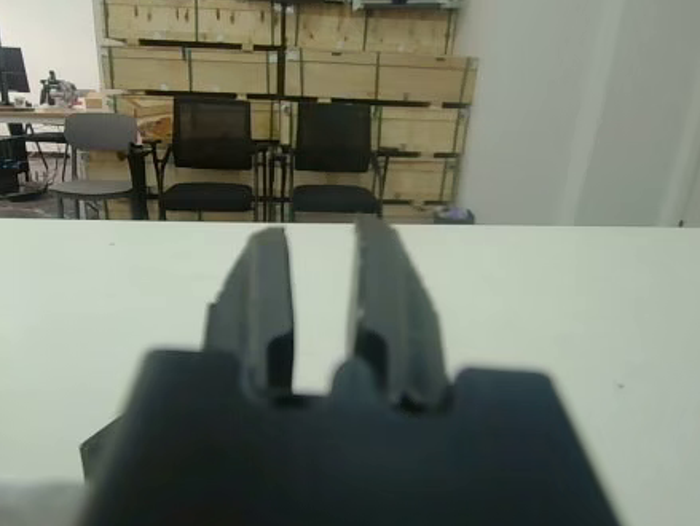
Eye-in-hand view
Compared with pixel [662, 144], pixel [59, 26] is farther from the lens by 3.2 feet.
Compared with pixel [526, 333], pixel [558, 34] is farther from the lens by 7.1 feet.
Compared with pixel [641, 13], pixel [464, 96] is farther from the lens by 1.4 feet.
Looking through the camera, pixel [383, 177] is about 9.5 feet away.
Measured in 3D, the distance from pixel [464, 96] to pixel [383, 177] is 2.1 feet.
